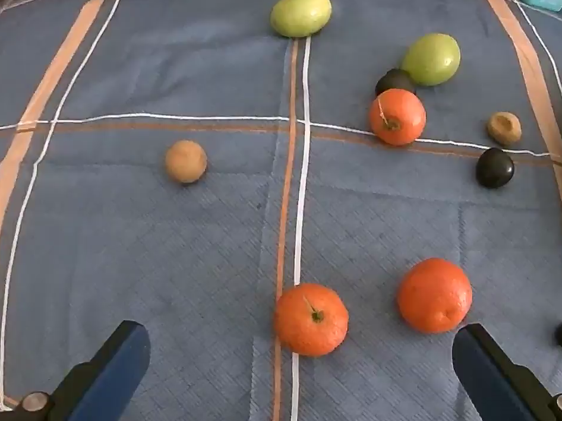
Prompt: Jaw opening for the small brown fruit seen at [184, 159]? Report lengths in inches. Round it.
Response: Approximately 1 in.

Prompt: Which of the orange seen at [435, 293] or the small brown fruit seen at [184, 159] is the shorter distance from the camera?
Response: The orange.

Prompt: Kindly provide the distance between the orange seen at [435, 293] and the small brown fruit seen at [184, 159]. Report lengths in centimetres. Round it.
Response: Approximately 16 cm.

